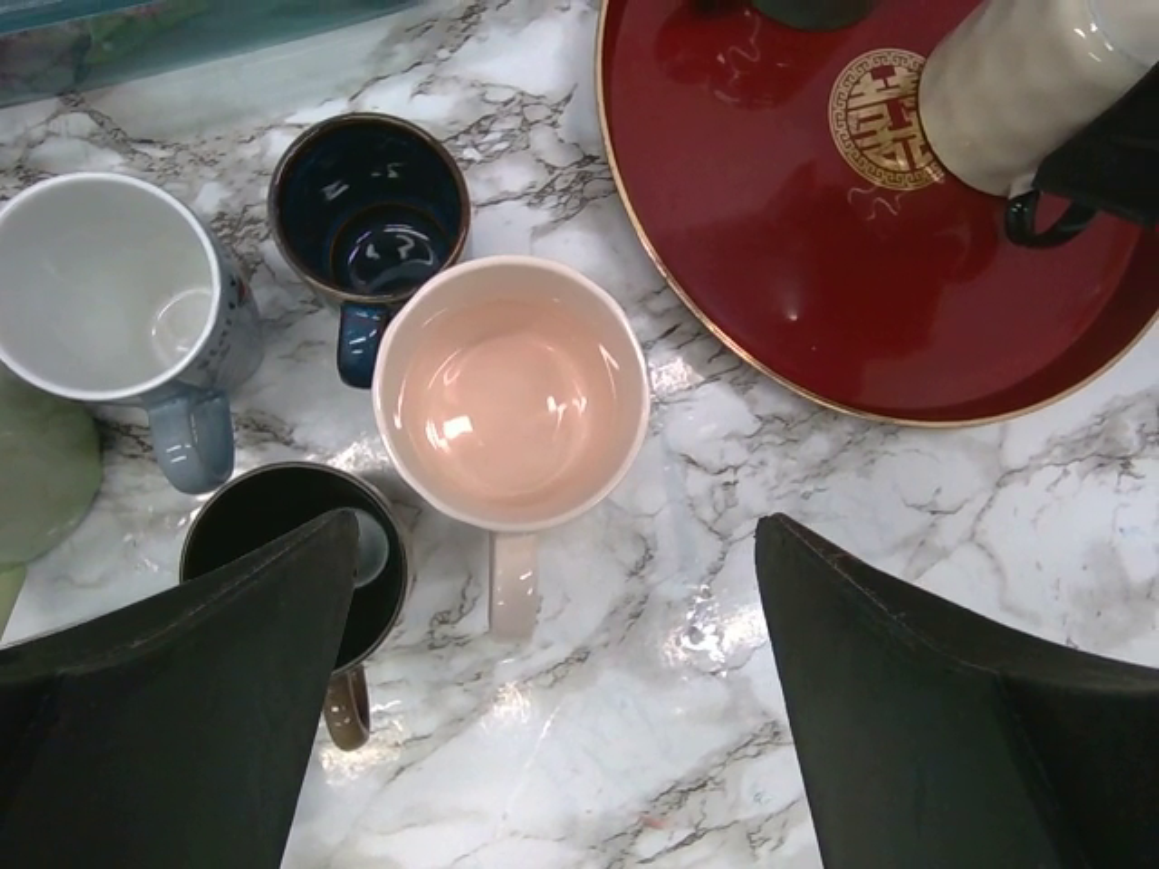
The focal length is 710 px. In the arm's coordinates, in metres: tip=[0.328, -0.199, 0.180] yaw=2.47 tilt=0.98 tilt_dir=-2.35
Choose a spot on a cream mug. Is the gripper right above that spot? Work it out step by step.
Cream mug: pixel (509, 388)
Spot straight below the gripper: (527, 526)
Error right in the image ≈ -0.001 m
Error up in the image ≈ 0.058 m
Image right, in the arm's axes = (cos(yaw), sin(yaw)) = (cos(2.47), sin(2.47)) = (-0.783, 0.622)
Image up, in the arm's axes = (-sin(yaw), cos(yaw)) = (-0.622, -0.783)
Move = error right × image right + error up × image up = -0.001 × (-0.783, 0.622) + 0.058 × (-0.622, -0.783) = (-0.035, -0.046) m
Target = tip + move = (0.328, -0.199) + (-0.035, -0.046) = (0.293, -0.245) m
Length of the move = √((-0.035)² + (-0.046)²) = 0.058 m
Lined up (within 0.02 m)? 0.058 ≥ 0.02, so no
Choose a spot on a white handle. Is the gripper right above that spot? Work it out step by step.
White handle: pixel (513, 611)
Spot straight below the gripper: (527, 526)
Error right in the image ≈ -0.004 m
Error up in the image ≈ -0.027 m
Image right, in the arm's axes = (cos(yaw), sin(yaw)) = (cos(2.47), sin(2.47)) = (-0.783, 0.622)
Image up, in the arm's axes = (-sin(yaw), cos(yaw)) = (-0.622, -0.783)
Move = error right × image right + error up × image up = -0.004 × (-0.783, 0.622) + (-0.027) × (-0.622, -0.783) = (0.020, 0.019) m
Target = tip + move = (0.328, -0.199) + (0.020, 0.019) = (0.348, -0.180) m
Length of the move = √(0.020² + 0.019²) = 0.028 m
Lined up (within 0.02 m)? 0.028 ≥ 0.02, so no
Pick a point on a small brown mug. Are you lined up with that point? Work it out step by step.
Small brown mug: pixel (272, 498)
Spot straight below the gripper: (527, 526)
Error right in the image ≈ -0.081 m
Error up in the image ≈ 0.009 m
Image right, in the arm's axes = (cos(yaw), sin(yaw)) = (cos(2.47), sin(2.47)) = (-0.783, 0.622)
Image up, in the arm's axes = (-sin(yaw), cos(yaw)) = (-0.622, -0.783)
Move = error right × image right + error up × image up = -0.081 × (-0.783, 0.622) + 0.009 × (-0.622, -0.783) = (0.058, -0.057) m
Target = tip + move = (0.328, -0.199) + (0.058, -0.057) = (0.386, -0.256) m
Length of the move = √(0.058² + (-0.057)²) = 0.081 m
Lined up (within 0.02 m)? 0.081 ≥ 0.02, so no
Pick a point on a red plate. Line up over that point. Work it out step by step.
Red plate: pixel (790, 200)
Spot straight below the gripper: (527, 526)
Error right in the image ≈ 0.128 m
Error up in the image ≈ 0.148 m
Image right, in the arm's axes = (cos(yaw), sin(yaw)) = (cos(2.47), sin(2.47)) = (-0.783, 0.622)
Image up, in the arm's axes = (-sin(yaw), cos(yaw)) = (-0.622, -0.783)
Move = error right × image right + error up × image up = 0.128 × (-0.783, 0.622) + 0.148 × (-0.622, -0.783) = (-0.192, -0.036) m
Target = tip + move = (0.328, -0.199) + (-0.192, -0.036) = (0.136, -0.235) m
Length of the move = √((-0.192)² + (-0.036)²) = 0.195 m
Lined up already (within 0.02 m)? 0.195 ≥ 0.02, so no
